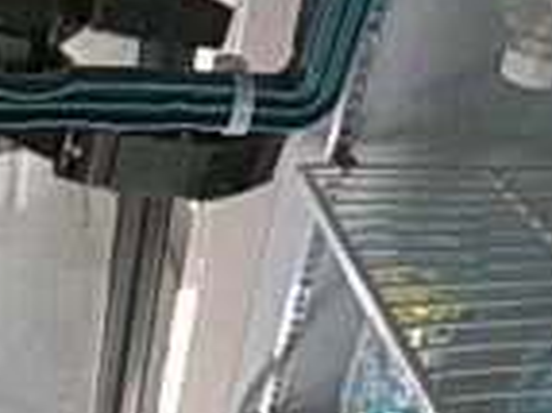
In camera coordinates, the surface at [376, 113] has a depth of 24.1 in.
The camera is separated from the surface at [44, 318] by 29.8 in.
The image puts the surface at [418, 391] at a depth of 17.0 in.
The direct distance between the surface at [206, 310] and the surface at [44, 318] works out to 7.0 in.
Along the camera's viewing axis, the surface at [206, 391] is 28.4 in out.
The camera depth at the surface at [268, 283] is 27.1 in.
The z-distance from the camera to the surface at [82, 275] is 28.8 in.
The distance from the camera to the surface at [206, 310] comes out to 26.3 in.
